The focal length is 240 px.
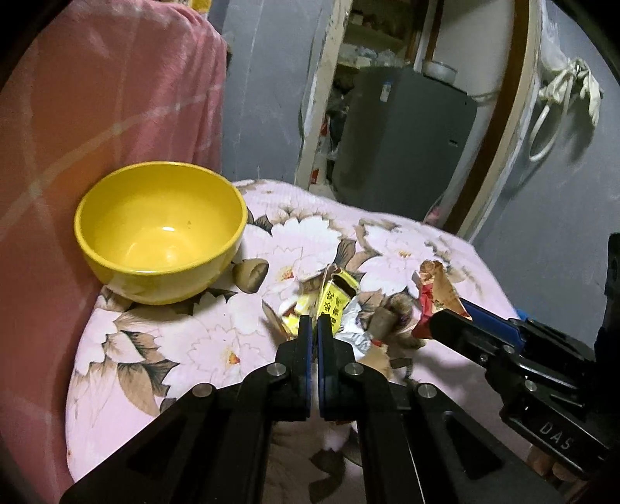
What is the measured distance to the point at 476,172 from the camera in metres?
0.740

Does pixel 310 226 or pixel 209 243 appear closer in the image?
pixel 209 243

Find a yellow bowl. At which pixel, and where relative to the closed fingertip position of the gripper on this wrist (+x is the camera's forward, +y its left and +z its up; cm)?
(161, 233), offset (6.9, 14.7, 6.2)

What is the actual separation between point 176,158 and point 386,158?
0.922 meters

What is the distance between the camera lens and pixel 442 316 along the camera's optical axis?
0.111 m

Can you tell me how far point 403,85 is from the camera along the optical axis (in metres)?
0.719

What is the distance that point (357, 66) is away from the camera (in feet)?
4.349

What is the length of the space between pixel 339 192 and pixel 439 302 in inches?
52.76

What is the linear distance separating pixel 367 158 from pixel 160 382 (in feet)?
3.741

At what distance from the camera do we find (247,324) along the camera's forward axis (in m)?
0.167

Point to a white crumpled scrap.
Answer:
(355, 333)

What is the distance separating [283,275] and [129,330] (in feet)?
0.442

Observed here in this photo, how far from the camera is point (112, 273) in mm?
98

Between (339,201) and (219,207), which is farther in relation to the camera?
(339,201)

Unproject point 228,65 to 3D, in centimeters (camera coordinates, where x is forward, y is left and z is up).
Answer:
(37.9, 18.9, 44.5)

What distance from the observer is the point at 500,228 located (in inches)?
29.71

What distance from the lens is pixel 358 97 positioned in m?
1.062

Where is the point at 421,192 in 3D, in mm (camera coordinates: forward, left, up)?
(1096, -569, 355)

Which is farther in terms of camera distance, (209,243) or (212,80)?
(212,80)

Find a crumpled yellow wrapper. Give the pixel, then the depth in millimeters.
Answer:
(333, 302), 140 millimeters
